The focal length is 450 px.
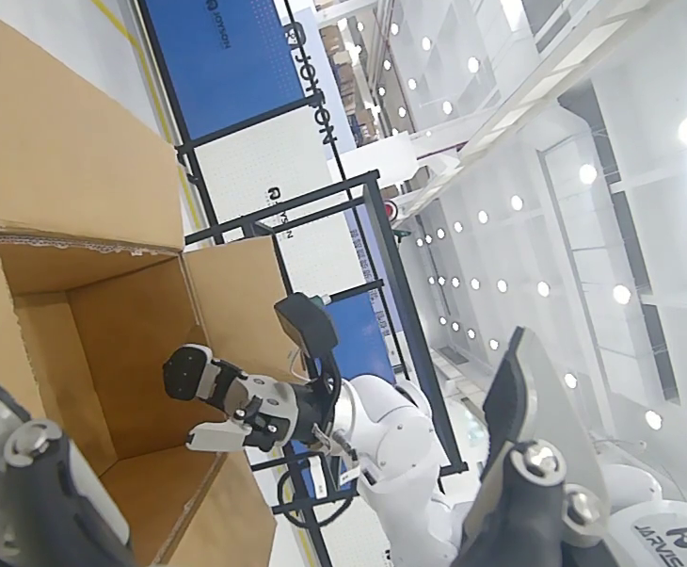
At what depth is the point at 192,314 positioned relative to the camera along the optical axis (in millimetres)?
520

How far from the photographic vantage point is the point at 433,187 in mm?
6660

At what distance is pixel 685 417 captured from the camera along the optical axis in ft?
15.811

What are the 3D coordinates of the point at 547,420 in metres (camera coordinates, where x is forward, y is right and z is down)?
(0.095, 0.042, 0.028)

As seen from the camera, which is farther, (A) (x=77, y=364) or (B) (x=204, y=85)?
(B) (x=204, y=85)

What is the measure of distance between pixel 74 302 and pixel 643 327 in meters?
5.859

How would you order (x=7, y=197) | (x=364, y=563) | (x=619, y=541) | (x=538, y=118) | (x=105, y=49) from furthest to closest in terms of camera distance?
(x=538, y=118)
(x=364, y=563)
(x=105, y=49)
(x=619, y=541)
(x=7, y=197)

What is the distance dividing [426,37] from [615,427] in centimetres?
542.9

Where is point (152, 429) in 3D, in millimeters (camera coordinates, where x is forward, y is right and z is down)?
(518, -232, 178)

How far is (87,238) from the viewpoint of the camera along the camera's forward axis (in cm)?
30.0

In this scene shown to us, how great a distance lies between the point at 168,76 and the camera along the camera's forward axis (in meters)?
3.273

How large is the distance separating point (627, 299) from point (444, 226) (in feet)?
8.447

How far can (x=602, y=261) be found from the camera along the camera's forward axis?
5.343 metres

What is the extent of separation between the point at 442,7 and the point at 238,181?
419.9 centimetres

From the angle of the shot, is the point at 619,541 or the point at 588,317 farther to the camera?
the point at 588,317

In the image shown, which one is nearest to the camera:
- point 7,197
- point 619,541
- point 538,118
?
point 7,197

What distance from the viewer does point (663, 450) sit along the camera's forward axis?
16.669ft

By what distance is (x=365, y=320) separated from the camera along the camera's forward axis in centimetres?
338.1

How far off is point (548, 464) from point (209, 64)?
371.9 centimetres

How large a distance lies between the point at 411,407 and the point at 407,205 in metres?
6.494

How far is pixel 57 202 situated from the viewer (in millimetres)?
268

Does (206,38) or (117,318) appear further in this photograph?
(206,38)

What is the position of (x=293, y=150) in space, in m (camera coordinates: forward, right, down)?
(3.274, -0.363, -0.953)
